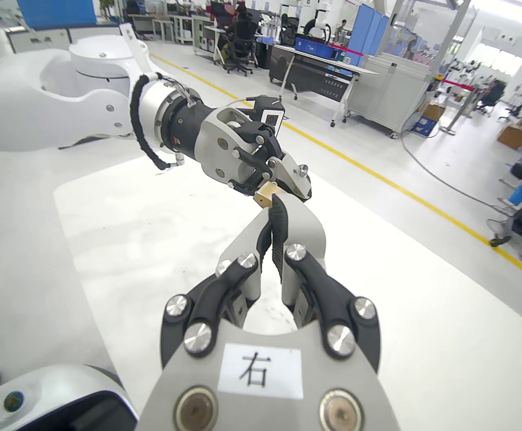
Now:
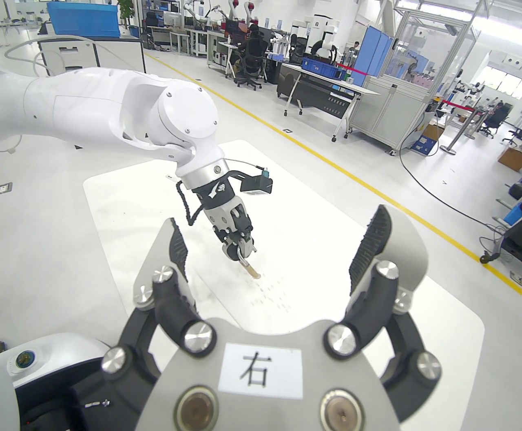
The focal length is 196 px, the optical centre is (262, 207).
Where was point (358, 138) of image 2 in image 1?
[357, 122]
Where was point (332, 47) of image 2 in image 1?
[326, 26]
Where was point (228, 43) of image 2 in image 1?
[215, 27]
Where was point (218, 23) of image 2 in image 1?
[203, 7]
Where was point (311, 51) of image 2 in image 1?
[304, 31]
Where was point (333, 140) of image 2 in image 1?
[332, 125]
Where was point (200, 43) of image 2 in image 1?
[185, 29]
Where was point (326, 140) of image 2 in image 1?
[324, 125]
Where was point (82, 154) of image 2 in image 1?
[66, 155]
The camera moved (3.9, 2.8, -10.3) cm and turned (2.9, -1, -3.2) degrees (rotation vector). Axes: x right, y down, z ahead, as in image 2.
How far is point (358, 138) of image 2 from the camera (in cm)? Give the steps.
Same point in image 1: (357, 122)
Lens distortion: small
With the camera's turn undone = (357, 122) rotated by (-2.9, 1, 3.2) degrees = (364, 138)
Parallax in x = 364 - 358 = 6 px, too small to triangulate
Depth ~ 323.9 cm
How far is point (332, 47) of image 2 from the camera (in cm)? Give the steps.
Same point in image 1: (326, 26)
Lens distortion: too large to triangulate
Depth ~ 375.2 cm
